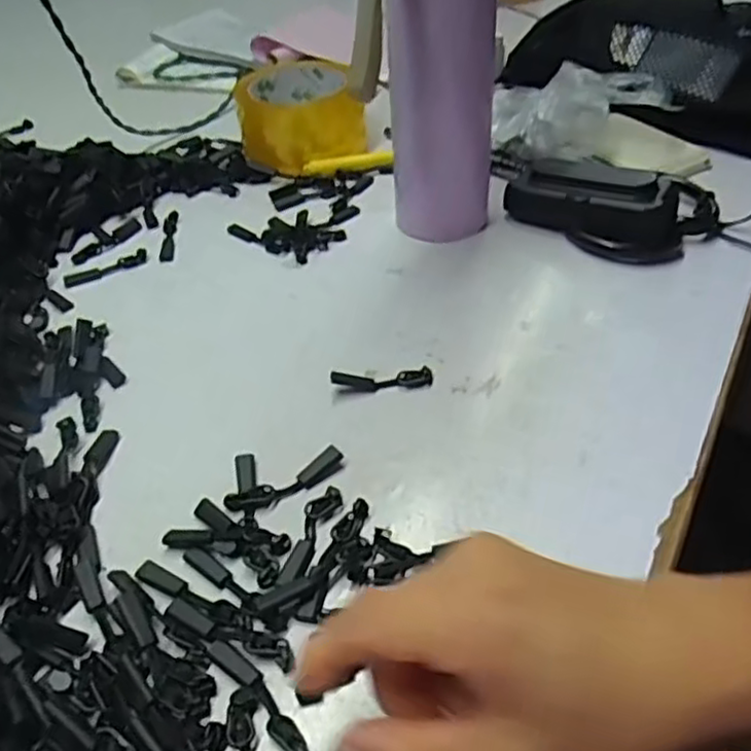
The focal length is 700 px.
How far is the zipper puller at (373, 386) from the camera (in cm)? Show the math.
Edges: (331, 383), (433, 377)
Real size ≈ 5.4 cm
Size in the image = √((433 - 331)² + (383 - 377)²) = 102 px
Distance from the camera = focal length × real size / size in the image = 700 × 5.4 / 102 = 37.1 cm
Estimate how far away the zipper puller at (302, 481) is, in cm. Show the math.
Edges: (230, 511), (343, 455)
Real size ≈ 5.9 cm
Size in the image = √((343 - 230)² + (511 - 455)²) = 126 px
Distance from the camera = focal length × real size / size in the image = 700 × 5.9 / 126 = 32.8 cm
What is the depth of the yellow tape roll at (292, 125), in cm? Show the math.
Edges: (237, 117), (365, 117)
Real size ≈ 10.4 cm
Size in the image = 365 - 237 = 128 px
Distance from the camera = focal length × real size / size in the image = 700 × 10.4 / 128 = 56.9 cm
